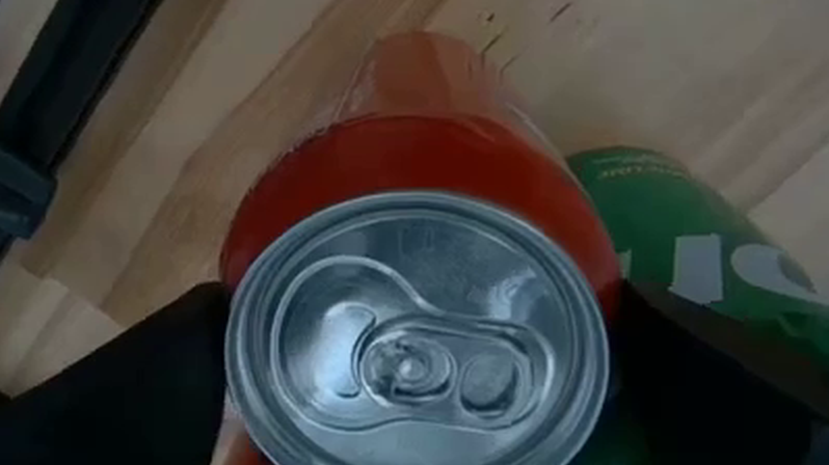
So how far away from us is the red can near (431, 131) in this picture? A rough figure will do. Don't use digits. Answer: Four inches
So how far away from us is the silver can near (416, 343) in this picture? A rough figure will do. Don't use digits. Answer: Four inches
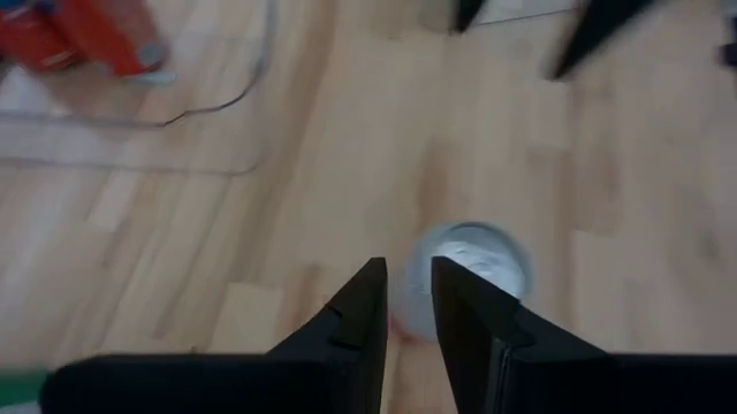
So how far away from us is the red can near (35, 44) in this picture? A rough figure will do. Don't use digits. Answer: Eleven inches
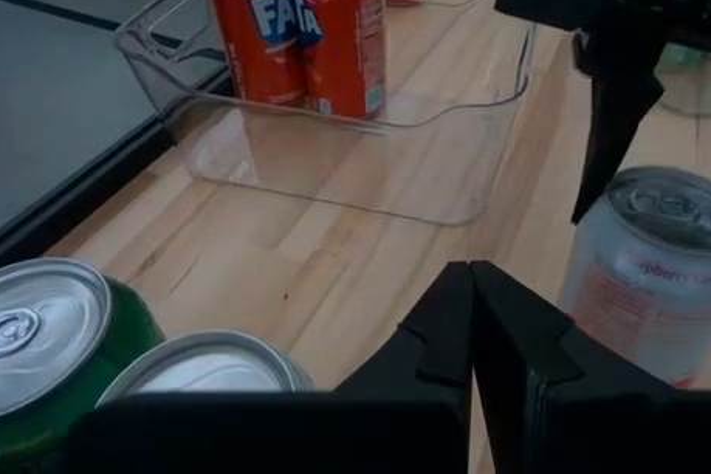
So how far away from us is the silver can near (660, 270) in this picture? A rough figure will do. Don't use digits. Answer: Seven inches
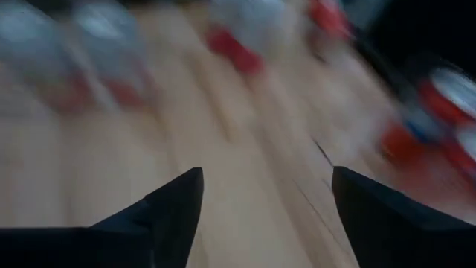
So how far away from us is the red can near (448, 88) in this picture? A rough figure will do. Don't use digits. Answer: Eleven inches
